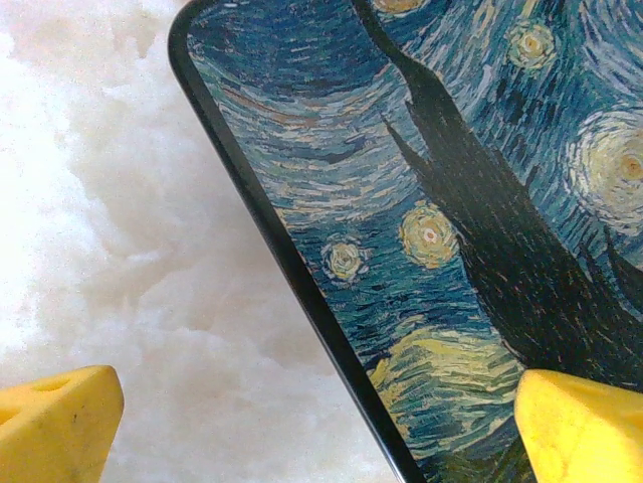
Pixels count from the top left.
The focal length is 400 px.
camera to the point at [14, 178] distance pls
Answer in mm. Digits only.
176

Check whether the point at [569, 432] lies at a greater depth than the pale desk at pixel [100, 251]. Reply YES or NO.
NO

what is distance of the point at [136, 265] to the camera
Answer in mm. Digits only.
176

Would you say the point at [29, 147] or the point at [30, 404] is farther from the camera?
point at [29, 147]

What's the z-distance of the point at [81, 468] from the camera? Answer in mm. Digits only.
81

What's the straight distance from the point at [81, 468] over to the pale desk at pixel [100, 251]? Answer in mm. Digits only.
114

